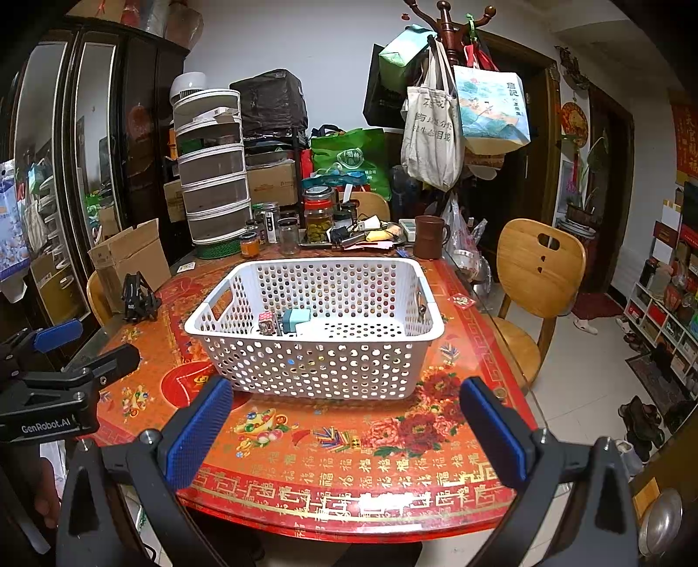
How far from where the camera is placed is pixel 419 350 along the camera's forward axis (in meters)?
0.276

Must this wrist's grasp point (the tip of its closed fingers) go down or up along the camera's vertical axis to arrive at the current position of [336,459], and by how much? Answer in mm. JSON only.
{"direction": "down", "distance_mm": 151}

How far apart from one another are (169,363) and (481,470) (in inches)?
20.35

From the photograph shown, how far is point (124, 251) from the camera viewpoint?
519 millimetres

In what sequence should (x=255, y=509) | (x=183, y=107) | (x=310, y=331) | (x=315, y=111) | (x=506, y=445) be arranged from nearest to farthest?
1. (x=506, y=445)
2. (x=255, y=509)
3. (x=310, y=331)
4. (x=183, y=107)
5. (x=315, y=111)

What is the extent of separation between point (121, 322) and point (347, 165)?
1192 mm

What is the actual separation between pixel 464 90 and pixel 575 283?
816 millimetres

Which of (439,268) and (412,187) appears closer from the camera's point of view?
(439,268)

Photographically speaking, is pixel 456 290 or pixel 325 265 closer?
pixel 325 265

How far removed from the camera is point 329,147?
124.2 cm

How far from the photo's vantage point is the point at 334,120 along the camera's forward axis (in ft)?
4.602

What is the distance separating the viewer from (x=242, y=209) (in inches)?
33.62

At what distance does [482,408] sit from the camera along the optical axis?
0.082 meters

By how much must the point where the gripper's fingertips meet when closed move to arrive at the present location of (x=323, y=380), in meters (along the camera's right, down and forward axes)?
(-0.031, 0.062, 0.181)

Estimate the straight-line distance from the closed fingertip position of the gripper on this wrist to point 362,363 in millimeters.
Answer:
165

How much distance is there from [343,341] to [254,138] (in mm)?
1251

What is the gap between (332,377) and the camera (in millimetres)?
307

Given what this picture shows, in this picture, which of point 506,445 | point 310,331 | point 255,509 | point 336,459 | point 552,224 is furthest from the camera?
point 552,224

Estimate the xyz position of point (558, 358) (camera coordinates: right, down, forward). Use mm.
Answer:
(1290, 370, 1233)

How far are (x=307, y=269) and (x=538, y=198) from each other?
2494 mm

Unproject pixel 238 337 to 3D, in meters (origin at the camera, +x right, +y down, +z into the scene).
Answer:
(-0.123, 0.044, 0.281)

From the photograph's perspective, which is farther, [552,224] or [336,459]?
[552,224]

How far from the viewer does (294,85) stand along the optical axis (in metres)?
1.043

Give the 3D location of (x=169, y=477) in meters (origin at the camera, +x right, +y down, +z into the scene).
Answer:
(-0.050, 0.050, 0.050)

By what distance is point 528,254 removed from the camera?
36.80 inches

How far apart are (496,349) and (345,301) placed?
291 mm

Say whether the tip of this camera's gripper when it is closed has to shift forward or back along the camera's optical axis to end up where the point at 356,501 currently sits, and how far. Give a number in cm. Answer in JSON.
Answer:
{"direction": "forward", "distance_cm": 9.5}
